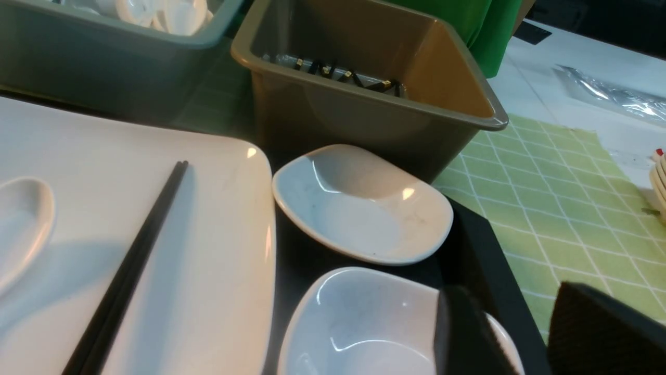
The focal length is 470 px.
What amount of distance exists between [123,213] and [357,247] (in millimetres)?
154

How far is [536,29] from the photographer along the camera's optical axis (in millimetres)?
1135

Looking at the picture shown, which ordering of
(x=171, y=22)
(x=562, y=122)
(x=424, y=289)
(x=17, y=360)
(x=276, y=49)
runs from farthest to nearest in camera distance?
(x=562, y=122) → (x=276, y=49) → (x=171, y=22) → (x=424, y=289) → (x=17, y=360)

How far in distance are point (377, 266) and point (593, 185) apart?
0.331 metres

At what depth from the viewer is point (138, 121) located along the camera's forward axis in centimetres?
40.4

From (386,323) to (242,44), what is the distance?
232 mm

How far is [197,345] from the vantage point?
238mm

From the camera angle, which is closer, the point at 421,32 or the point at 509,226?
the point at 509,226

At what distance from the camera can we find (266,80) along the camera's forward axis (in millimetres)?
343

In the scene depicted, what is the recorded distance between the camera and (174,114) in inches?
16.12

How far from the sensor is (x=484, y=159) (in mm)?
504

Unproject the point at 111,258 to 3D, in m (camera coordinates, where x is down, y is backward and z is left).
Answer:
(0.036, -0.274, 0.133)

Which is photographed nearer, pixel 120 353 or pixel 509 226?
pixel 120 353

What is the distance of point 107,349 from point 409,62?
47.0cm

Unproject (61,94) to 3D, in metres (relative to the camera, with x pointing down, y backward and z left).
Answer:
(-0.083, -0.388, 0.230)

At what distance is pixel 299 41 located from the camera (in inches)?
22.71

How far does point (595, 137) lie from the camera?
63.0 cm

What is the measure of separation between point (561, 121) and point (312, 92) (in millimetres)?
446

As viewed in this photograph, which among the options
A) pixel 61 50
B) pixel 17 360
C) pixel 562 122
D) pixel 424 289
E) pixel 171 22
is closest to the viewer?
pixel 17 360

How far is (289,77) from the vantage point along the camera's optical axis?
0.335 metres

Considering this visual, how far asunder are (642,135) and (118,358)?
0.713 metres

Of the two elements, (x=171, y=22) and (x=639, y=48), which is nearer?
(x=171, y=22)

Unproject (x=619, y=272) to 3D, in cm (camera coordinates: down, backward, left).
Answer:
(6.2, -38.7, -22.7)
